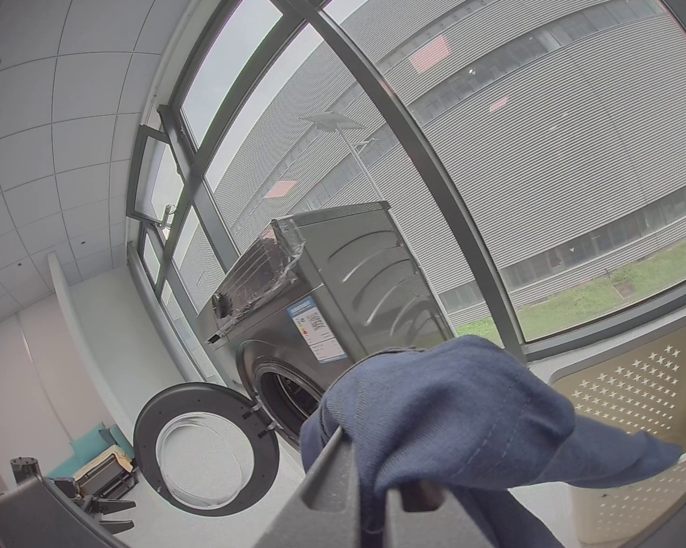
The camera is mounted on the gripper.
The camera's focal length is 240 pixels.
<question>Checking: how far is point <360, 341> from my camera right now? Report lengths in inches.</question>
<answer>14.6</answer>
<question>Report the depth value at point <569, 336>. Report lengths in inches.</question>
<answer>28.0</answer>
<question>Of point <561, 250> and point <324, 171>, which sits deeper in the scene?</question>
<answer>point <324, 171></answer>
<question>How big is the depth gap between point <252, 175> and point <538, 164>? Report lengths in inches.</question>
<answer>30.6</answer>
<question>What's the depth of point <521, 140> in this frame? Report lengths in inches.</question>
<answer>26.8</answer>
<question>Straight-line distance, point <569, 336> to point <538, 164>? Report lengths in inches.</question>
<answer>27.5</answer>
